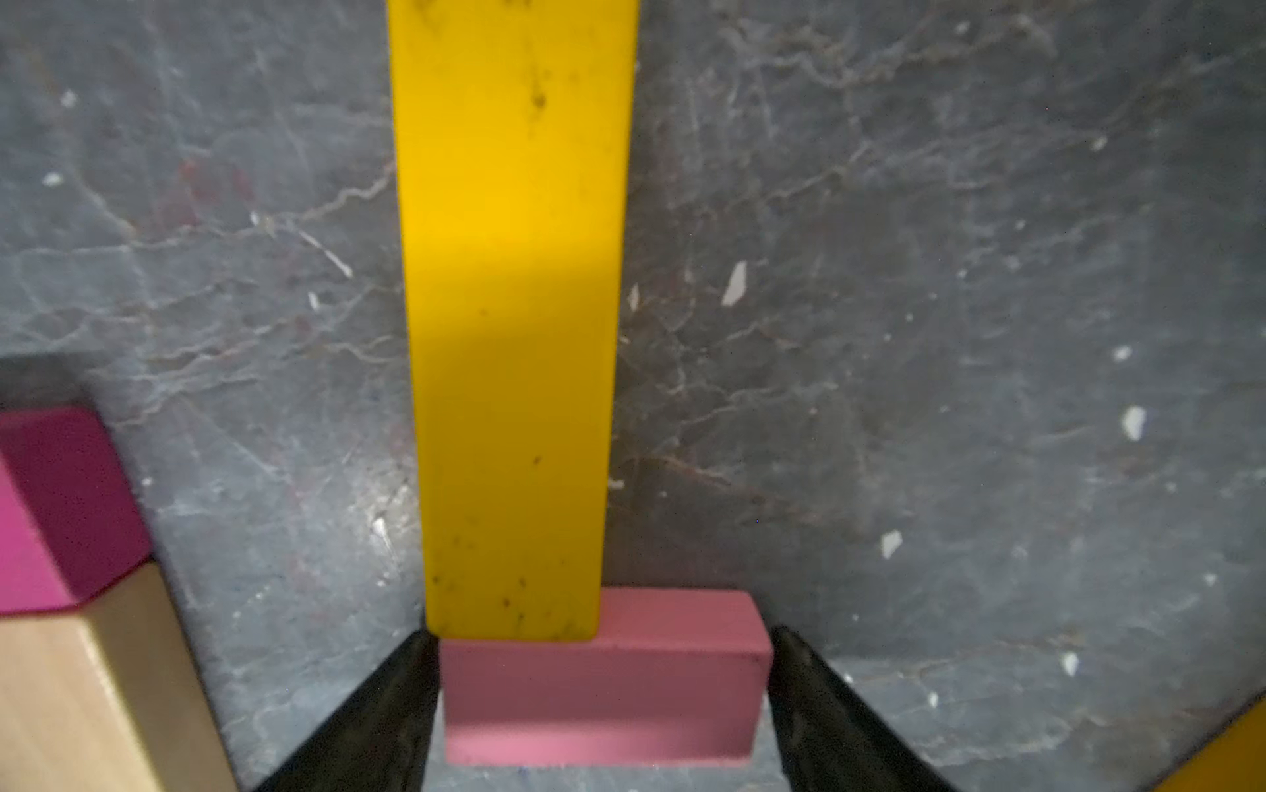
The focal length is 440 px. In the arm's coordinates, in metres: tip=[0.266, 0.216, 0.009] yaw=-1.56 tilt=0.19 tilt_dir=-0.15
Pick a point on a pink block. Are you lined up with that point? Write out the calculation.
Pink block: at (602, 692)
Where the gripper would land: (616, 650)
Gap right in the picture ≈ -0.003 m
Gap up in the picture ≈ 0.003 m
Picture right, in the arm's axes = (cos(yaw), sin(yaw)) = (cos(-1.56), sin(-1.56)) = (0.011, -1.000)
Picture up, in the arm's axes = (-sin(yaw), cos(yaw)) = (1.000, 0.011)
Move = gap right · picture right + gap up · picture up = -0.003 · (0.011, -1.000) + 0.003 · (1.000, 0.011) = (0.003, 0.003) m
New position = tip + move = (0.266, 0.216) + (0.003, 0.003) = (0.269, 0.219) m
Distance to move = √(0.003² + 0.003²) = 0.004 m
Lined up (within 0.02 m)? 0.004 < 0.02, so yes
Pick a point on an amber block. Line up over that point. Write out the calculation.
Amber block: at (512, 308)
Where the gripper would land: (616, 650)
Gap right in the picture ≈ -0.015 m
Gap up in the picture ≈ 0.068 m
Picture right, in the arm's axes = (cos(yaw), sin(yaw)) = (cos(-1.56), sin(-1.56)) = (0.011, -1.000)
Picture up, in the arm's axes = (-sin(yaw), cos(yaw)) = (1.000, 0.011)
Move = gap right · picture right + gap up · picture up = -0.015 · (0.011, -1.000) + 0.068 · (1.000, 0.011) = (0.068, 0.016) m
New position = tip + move = (0.266, 0.216) + (0.068, 0.016) = (0.334, 0.232) m
Distance to move = √(0.068² + 0.016²) = 0.070 m
Already lined up (within 0.02 m)? 0.070 ≥ 0.02, so no
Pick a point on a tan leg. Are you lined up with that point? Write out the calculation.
Tan leg: at (90, 699)
Where the gripper would land: (616, 650)
Gap right in the picture ≈ -0.092 m
Gap up in the picture ≈ 0.006 m (measured parallel to the ground, though from here the point appears below the landing spot)
Picture right, in the arm's axes = (cos(yaw), sin(yaw)) = (cos(-1.56), sin(-1.56)) = (0.011, -1.000)
Picture up, in the arm's axes = (-sin(yaw), cos(yaw)) = (1.000, 0.011)
Move = gap right · picture right + gap up · picture up = -0.092 · (0.011, -1.000) + 0.006 · (1.000, 0.011) = (0.005, 0.092) m
New position = tip + move = (0.266, 0.216) + (0.005, 0.092) = (0.271, 0.308) m
Distance to move = √(0.005² + 0.092²) = 0.092 m
Lined up (within 0.02 m)? 0.092 ≥ 0.02, so no
